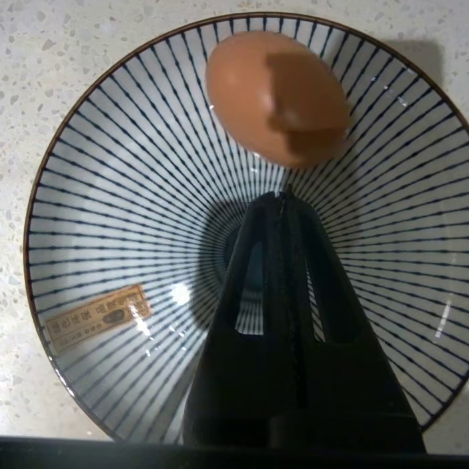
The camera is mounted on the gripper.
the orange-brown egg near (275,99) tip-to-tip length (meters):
0.058
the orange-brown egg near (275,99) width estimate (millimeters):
41
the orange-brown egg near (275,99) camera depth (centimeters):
15.0
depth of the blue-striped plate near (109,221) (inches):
7.1
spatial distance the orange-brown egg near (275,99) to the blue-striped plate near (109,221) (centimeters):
8.5
